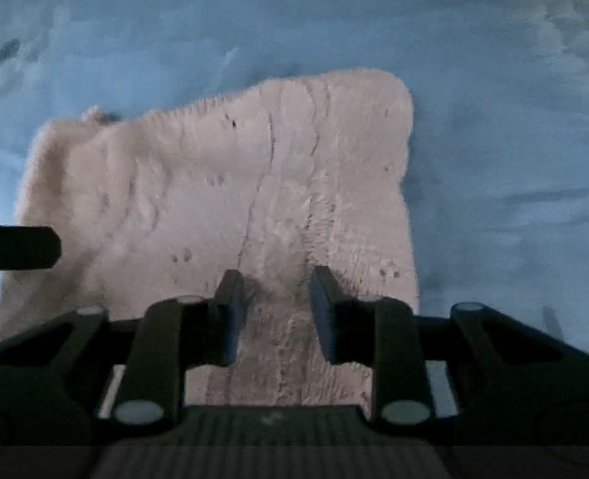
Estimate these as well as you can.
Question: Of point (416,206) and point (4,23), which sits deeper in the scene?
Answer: point (4,23)

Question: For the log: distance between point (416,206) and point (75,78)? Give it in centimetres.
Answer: 29.8

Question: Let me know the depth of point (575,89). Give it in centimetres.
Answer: 22.3

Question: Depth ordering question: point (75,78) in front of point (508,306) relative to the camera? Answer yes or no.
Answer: No

